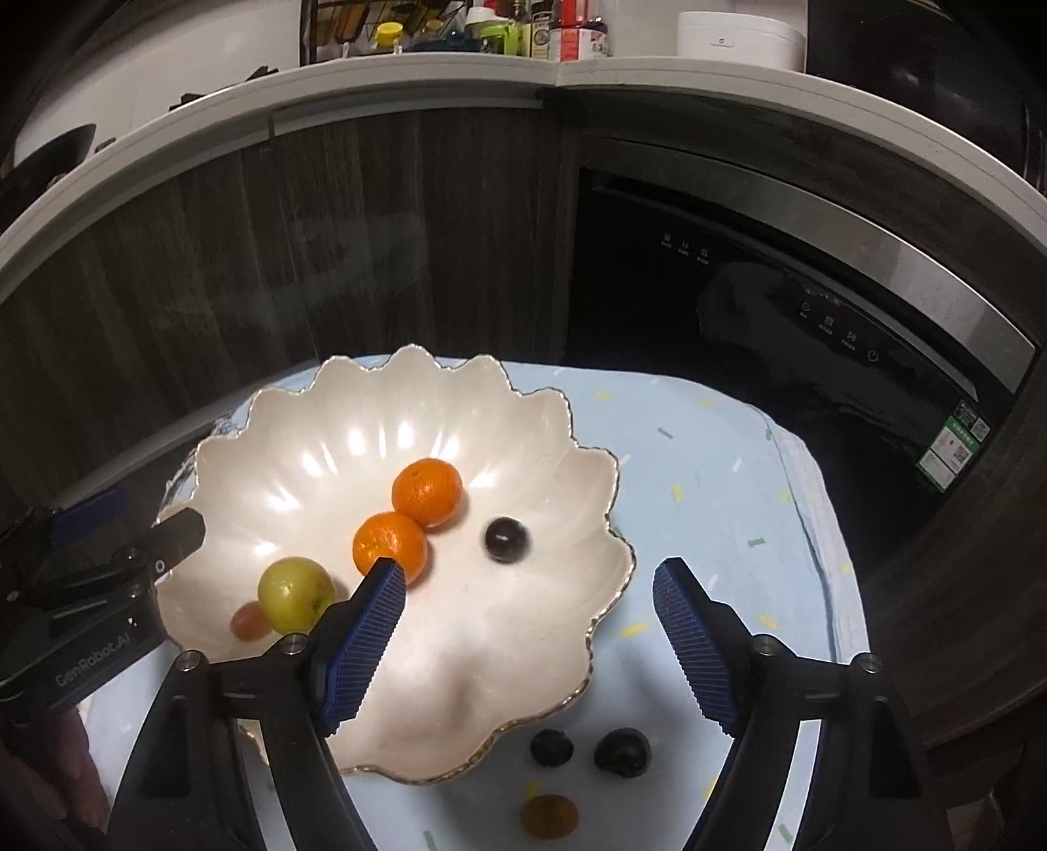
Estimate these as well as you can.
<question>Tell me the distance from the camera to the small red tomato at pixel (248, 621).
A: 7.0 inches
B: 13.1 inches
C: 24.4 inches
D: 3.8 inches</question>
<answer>A</answer>
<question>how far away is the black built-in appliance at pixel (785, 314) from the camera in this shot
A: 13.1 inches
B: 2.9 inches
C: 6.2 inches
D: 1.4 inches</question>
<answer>A</answer>
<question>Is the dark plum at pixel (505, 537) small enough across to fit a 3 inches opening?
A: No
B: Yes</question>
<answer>B</answer>
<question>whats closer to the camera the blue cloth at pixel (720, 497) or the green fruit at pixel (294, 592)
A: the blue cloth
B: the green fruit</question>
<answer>B</answer>
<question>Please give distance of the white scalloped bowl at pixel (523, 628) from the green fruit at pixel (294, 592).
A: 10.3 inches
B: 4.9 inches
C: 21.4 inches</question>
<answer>B</answer>
